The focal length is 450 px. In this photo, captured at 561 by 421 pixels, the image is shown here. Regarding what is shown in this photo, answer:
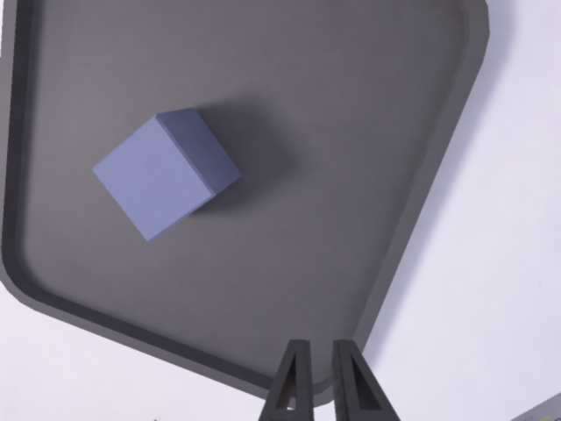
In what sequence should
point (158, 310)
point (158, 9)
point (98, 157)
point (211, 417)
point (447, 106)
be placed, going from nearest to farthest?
point (447, 106), point (158, 9), point (98, 157), point (158, 310), point (211, 417)

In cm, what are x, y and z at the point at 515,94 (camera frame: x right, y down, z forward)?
(10.9, -5.4, 20.7)

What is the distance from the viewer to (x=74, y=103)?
0.822 ft

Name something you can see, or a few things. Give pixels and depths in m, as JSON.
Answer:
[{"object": "tray", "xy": [297, 137], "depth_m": 0.231}, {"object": "cube", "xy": [166, 170], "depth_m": 0.203}]

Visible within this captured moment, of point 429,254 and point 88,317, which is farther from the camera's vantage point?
point 88,317

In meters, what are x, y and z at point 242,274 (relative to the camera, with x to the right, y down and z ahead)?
(-0.022, 0.037, 0.260)

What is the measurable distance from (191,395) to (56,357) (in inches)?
3.98

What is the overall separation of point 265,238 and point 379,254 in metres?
0.06

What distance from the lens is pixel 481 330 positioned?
244 millimetres

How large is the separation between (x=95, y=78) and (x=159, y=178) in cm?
8.3

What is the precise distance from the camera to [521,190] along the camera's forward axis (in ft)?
0.72

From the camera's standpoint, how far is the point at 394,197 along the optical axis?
0.753 ft

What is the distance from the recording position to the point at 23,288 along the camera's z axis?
286mm

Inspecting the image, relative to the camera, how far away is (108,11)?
232 mm

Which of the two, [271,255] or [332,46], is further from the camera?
[271,255]

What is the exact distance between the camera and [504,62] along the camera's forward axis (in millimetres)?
204

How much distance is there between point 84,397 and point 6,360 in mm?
64

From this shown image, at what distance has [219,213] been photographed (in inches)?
9.93
